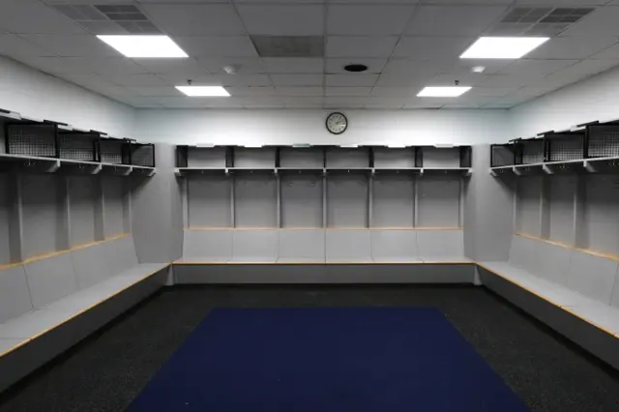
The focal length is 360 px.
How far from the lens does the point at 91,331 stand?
3.51 metres

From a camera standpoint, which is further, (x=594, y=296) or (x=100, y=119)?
(x=100, y=119)

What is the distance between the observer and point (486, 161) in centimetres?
516

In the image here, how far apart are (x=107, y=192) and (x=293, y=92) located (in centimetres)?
276

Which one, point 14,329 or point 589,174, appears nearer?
point 14,329

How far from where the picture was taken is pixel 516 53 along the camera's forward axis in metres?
3.21

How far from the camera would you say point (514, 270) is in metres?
4.74

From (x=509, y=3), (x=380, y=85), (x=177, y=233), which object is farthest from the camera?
(x=177, y=233)

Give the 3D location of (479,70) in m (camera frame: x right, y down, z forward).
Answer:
(1.72, -1.38, 3.67)

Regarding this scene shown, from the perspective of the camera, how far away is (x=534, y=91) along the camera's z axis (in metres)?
4.51

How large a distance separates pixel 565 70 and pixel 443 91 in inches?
49.9

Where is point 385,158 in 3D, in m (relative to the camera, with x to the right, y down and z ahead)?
(1.19, -0.75, 5.66)

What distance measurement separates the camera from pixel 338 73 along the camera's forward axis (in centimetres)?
382

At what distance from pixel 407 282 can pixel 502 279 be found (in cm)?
124

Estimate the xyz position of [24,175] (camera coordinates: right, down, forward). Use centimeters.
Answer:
(-269, -29, 342)

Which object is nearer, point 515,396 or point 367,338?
point 515,396

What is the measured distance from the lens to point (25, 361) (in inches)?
105

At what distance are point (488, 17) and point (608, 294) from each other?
9.20 feet

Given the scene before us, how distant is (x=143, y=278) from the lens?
4.45 metres

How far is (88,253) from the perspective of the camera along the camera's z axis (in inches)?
163

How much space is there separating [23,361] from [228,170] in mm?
3340

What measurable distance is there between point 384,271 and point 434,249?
0.97m

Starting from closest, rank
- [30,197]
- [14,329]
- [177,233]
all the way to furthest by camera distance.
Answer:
[14,329], [30,197], [177,233]
